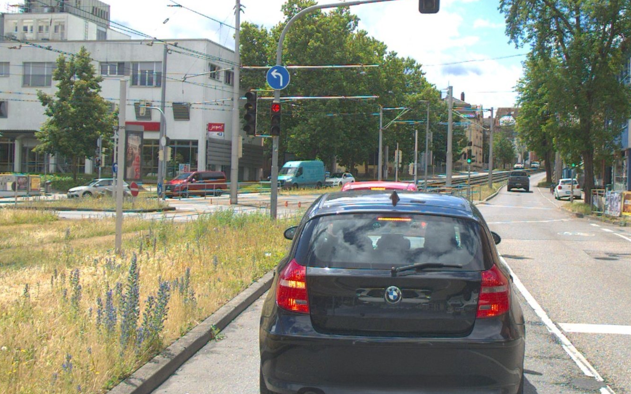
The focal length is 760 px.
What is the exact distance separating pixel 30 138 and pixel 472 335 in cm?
7249

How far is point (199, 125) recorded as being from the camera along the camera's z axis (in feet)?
227

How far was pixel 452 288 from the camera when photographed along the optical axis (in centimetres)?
436

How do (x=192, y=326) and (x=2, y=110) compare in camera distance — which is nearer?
(x=192, y=326)

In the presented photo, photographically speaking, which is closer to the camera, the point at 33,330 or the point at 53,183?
the point at 33,330

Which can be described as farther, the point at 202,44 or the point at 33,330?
the point at 202,44

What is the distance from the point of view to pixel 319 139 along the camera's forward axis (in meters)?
71.4

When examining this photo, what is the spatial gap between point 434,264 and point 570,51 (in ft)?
113

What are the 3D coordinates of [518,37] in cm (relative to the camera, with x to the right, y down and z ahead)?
(1067, -799, 3932)

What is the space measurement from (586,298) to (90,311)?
622 centimetres

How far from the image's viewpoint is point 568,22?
38019 mm

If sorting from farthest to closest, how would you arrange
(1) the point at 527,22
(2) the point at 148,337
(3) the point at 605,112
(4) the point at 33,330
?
(1) the point at 527,22, (3) the point at 605,112, (4) the point at 33,330, (2) the point at 148,337

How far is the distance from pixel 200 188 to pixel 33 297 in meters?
49.2

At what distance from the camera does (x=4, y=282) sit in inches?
405

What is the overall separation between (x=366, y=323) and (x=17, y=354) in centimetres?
283

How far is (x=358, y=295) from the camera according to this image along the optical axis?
444 centimetres

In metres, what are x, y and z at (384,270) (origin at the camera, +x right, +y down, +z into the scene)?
(0.39, 0.40, 4.31)

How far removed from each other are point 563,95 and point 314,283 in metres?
35.8

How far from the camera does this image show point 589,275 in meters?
12.4

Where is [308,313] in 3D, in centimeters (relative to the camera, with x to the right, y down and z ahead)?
(-4, 65, 449)

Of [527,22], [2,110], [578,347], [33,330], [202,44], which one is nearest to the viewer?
[33,330]

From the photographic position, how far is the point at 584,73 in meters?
36.0

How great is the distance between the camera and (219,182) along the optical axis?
58.6 meters
